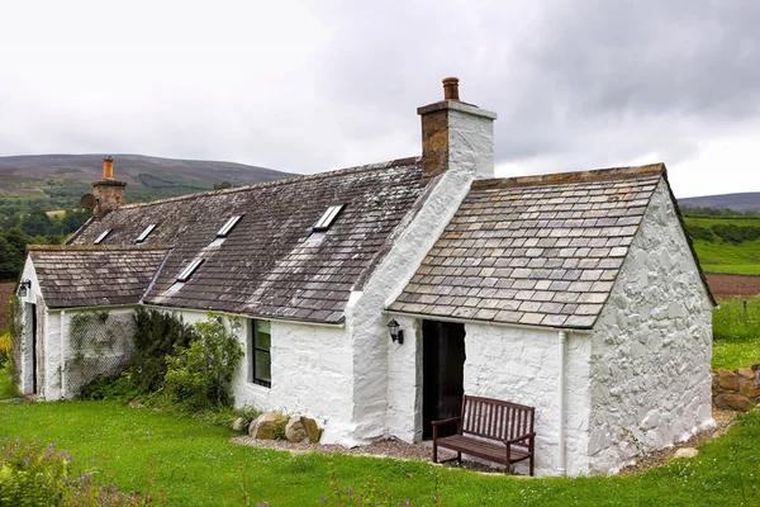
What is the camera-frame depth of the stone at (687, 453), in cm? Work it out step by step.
Edge pixels: (674, 454), (698, 452)
Real span across the view ≈ 36.3 cm
Apparent span = sqrt((698 - 674)^2 + (454 - 452)^2) = 24 px
Focal length ≈ 590 px
Distance = focal length * real span / apparent span = 590 * 36.3 / 24 = 892.4 cm
